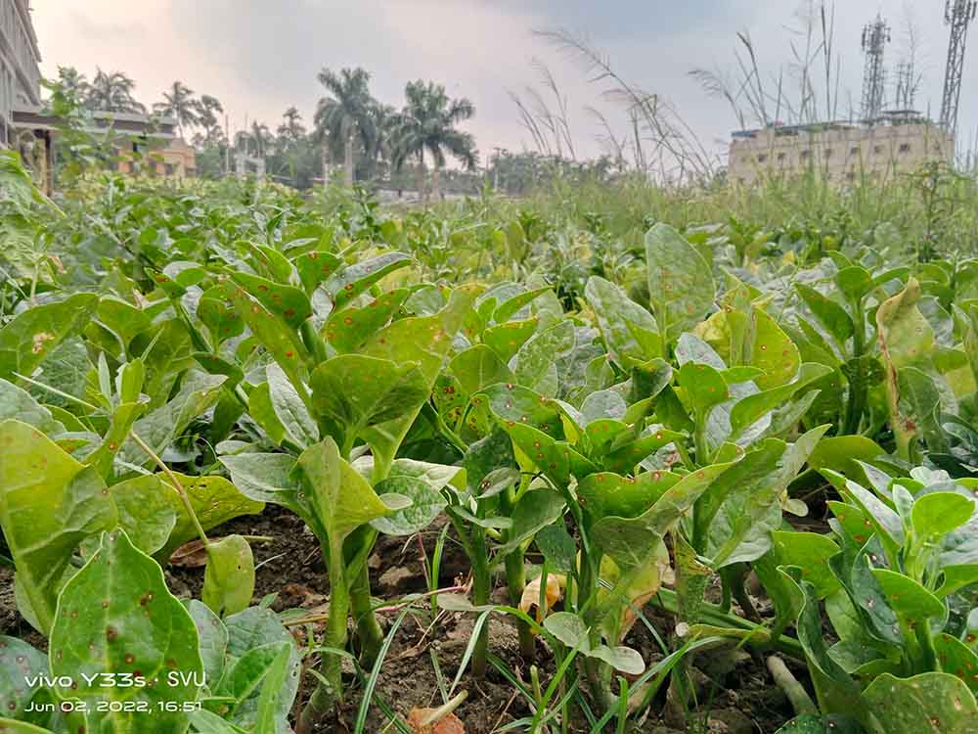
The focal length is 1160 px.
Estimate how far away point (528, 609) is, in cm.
135.5
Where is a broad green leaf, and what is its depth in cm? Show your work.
Position in the image: (652, 521)
Endpoints: (608, 555), (730, 464)
Size in pixels = √((730 - 608)² + (555 - 464)²) = 152 px
Actual size ≈ 13.9 cm
Distance = focal length × actual size / size in pixels = 1160 × 13.9 / 152 = 106.1 cm
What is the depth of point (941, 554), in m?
1.021
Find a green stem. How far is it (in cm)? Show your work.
Position in the image: (481, 597)
Endpoints: (479, 528), (481, 677)
Size in pixels = √((481 - 479)² + (677 - 528)²) = 149 px
Actual size ≈ 15.9 cm
Distance = focal length × actual size / size in pixels = 1160 × 15.9 / 149 = 123.8 cm
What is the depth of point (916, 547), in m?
1.005
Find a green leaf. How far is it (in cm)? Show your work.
Position in the image: (677, 281)
Endpoints: (664, 224), (688, 330)
Size in pixels = √((688 - 664)² + (330 - 224)²) = 109 px
Actual size ≈ 13.3 cm
Distance = focal length × actual size / size in pixels = 1160 × 13.3 / 109 = 141.5 cm
